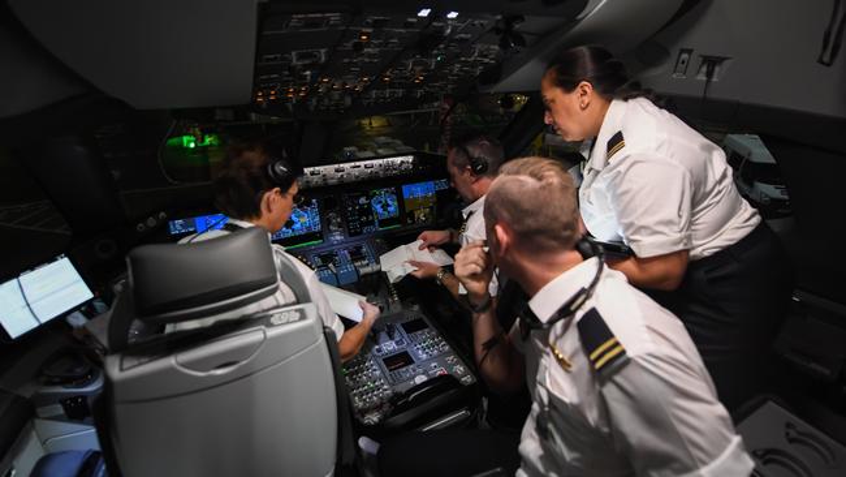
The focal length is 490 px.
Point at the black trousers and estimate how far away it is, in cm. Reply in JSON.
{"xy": [736, 310], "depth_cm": 126.8}
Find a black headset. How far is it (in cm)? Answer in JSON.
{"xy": [569, 304], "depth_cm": 81.3}
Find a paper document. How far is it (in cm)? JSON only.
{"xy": [408, 254], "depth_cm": 170.6}
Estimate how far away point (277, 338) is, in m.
0.84
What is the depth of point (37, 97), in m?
1.06
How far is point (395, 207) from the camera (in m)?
1.83
